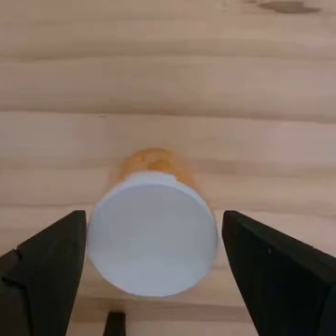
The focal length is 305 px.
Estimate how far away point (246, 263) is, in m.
0.089
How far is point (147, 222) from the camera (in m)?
0.106
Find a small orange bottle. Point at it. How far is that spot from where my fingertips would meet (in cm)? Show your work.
Where the fingertips would meet: pixel (157, 222), depth: about 10.9 cm
Small orange bottle: pixel (152, 231), depth: about 10.7 cm
Ahead = object depth - fingertip depth = 10.7 - 10.9 = -0.2 cm
Right of the fingertips: about -0.2 cm
Down from the fingertips: about 0.3 cm
Total distance = sqrt(ahead^2 + right^2 + down^2) = sqrt((-0.2)^2 + (-0.2)^2 + 0.3^2) = 0.4 cm
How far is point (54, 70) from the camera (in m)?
0.160
